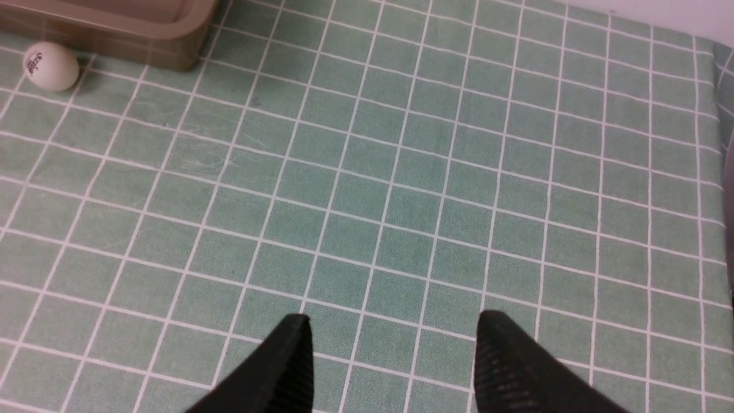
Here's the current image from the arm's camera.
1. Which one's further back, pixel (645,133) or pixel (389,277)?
pixel (645,133)
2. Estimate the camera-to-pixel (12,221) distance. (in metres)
0.417
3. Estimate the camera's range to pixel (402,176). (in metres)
0.476
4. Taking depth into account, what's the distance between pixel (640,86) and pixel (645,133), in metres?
0.058
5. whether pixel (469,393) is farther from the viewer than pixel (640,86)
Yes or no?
No
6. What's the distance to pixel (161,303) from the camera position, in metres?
0.410
